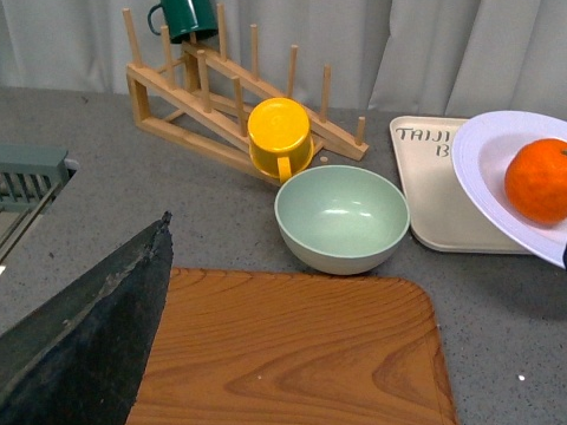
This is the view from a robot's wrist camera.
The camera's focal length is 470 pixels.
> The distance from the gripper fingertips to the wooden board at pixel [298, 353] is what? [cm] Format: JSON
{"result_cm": 32.5}
